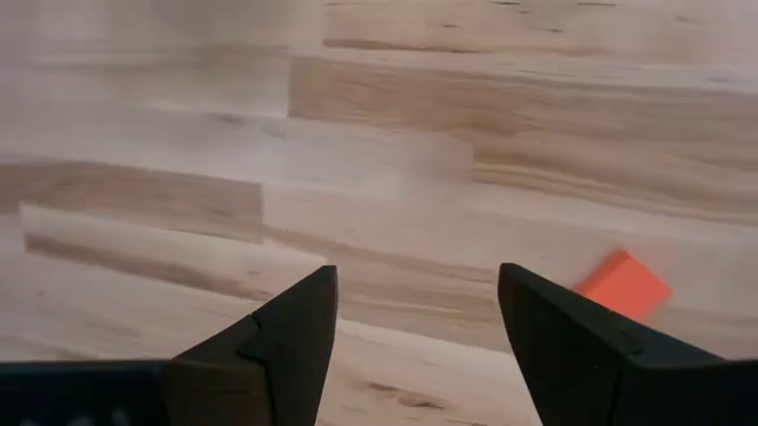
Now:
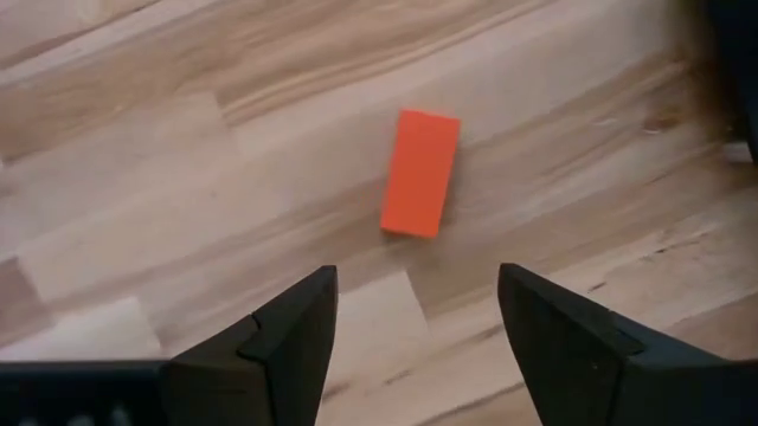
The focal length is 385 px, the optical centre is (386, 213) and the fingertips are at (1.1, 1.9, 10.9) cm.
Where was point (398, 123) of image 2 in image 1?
[610, 255]
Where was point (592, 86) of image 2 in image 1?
out of view
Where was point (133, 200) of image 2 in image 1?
[363, 191]
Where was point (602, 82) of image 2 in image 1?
out of view
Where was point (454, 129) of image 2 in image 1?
[662, 297]
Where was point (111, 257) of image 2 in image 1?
[325, 222]
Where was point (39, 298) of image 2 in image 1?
[262, 220]
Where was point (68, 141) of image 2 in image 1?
[341, 122]
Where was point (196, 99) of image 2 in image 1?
[458, 145]
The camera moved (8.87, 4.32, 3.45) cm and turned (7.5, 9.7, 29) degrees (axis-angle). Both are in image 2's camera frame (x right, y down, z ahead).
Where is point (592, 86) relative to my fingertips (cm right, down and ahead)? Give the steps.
Match in image 1: out of view, so can't triangulate
Estimated depth ≈ 19.9 cm
Right of the camera ≈ 10.8 cm
Down from the camera ≈ -6.6 cm
From the fingertips = (right, down, depth) - fingertips = (10.8, -6.6, 19.9) - (1.1, 1.9, 10.9) = (9.7, -8.5, 9.0) cm
Between the fingers? no
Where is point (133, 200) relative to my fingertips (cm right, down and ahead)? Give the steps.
Match in image 1: (363, 191)
Lens distortion: small
Without the rotation = (363, 191) rotated by (-7.5, -9.7, -29) degrees = (303, 270)
Parallax in x = 303 - 133 = 170 px
Pixels from centre = 303 - 386 = -83 px
Depth = (focal length × move right - pixels from centre × move ahead) / parallax = (385 × 8.87 - (-83) × 3.45) / 170 = (3414.95 - (-286.35)) / 170 = 3701.3 / 170 = 21.8 cm
Right of the camera ≈ -14.5 cm
Down from the camera ≈ -0.8 cm
From the fingertips = (right, down, depth) - fingertips = (-14.5, -0.8, 21.8) - (1.1, 1.9, 10.9) = (-15.6, -2.7, 10.9) cm
Between the fingers? no
